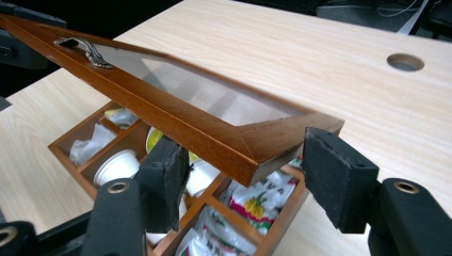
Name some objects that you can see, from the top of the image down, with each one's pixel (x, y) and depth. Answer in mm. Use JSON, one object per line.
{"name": "clear plastic packet", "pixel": [122, 117], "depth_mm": 275}
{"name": "wooden compartment box", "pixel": [134, 137], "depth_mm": 270}
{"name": "clear plastic packet", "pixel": [81, 152], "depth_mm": 276}
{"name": "white paper cup", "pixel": [125, 163], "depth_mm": 242}
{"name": "white paper cup", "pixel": [203, 174], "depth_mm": 216}
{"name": "clear plastic packet", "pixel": [261, 203], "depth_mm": 198}
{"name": "clear plastic packet", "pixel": [222, 239], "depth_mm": 186}

